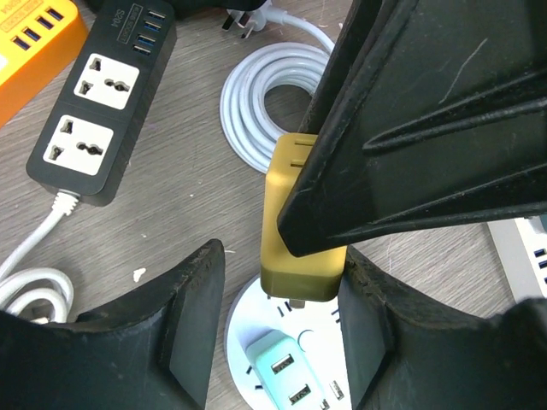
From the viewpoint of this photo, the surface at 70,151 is 241 mm away.
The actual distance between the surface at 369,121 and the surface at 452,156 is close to 21 mm.
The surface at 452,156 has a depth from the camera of 83 mm.
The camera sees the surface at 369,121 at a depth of 82 mm.
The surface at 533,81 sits 73 mm from the camera.
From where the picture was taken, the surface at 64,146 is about 241 mm away.
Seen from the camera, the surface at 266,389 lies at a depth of 194 mm.
